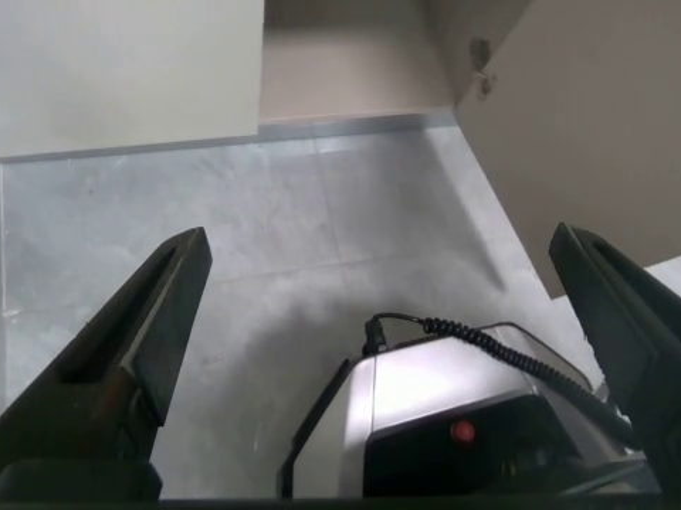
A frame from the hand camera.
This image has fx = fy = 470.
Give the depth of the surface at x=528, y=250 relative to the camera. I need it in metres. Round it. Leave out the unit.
0.80
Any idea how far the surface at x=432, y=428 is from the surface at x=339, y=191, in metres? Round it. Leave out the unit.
0.50
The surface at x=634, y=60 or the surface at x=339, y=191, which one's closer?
surface at x=634, y=60
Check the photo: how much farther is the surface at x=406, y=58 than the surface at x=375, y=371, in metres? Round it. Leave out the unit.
0.31
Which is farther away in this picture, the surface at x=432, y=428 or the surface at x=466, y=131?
surface at x=466, y=131
